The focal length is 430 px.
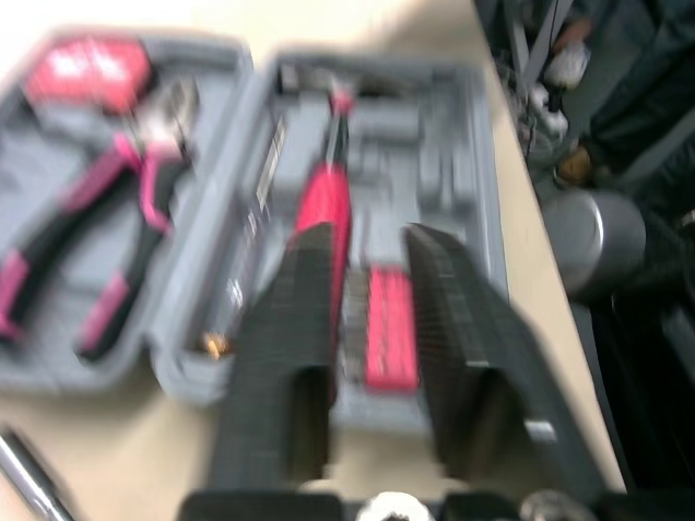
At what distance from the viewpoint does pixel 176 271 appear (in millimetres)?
166

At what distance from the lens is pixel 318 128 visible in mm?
220

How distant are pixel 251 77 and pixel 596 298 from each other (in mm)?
297

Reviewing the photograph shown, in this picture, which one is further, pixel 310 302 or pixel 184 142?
pixel 184 142

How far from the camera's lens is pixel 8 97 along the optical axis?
0.218 m

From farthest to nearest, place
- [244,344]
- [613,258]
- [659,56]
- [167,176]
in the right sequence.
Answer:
[659,56]
[613,258]
[167,176]
[244,344]

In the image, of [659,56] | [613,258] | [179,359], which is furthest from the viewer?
[659,56]

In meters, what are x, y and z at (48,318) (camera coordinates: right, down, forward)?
(-0.116, 0.022, 0.164)

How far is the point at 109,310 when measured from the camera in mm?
155

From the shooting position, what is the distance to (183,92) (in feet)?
0.771

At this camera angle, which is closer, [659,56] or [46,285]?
[46,285]

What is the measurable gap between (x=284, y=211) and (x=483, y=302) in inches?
5.62

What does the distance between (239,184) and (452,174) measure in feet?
0.338

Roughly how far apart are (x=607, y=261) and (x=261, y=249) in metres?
0.266

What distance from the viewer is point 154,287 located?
164 mm

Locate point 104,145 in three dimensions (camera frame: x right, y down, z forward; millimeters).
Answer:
(-120, -57, 210)

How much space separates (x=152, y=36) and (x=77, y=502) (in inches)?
9.41

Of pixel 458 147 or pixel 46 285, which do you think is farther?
pixel 458 147

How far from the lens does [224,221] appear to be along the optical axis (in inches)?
7.27

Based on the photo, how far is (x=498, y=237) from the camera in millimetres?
185

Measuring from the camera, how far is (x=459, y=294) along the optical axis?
0.222 ft

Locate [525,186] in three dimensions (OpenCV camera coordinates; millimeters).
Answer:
(91, -38, 219)

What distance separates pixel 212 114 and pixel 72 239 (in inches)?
3.75
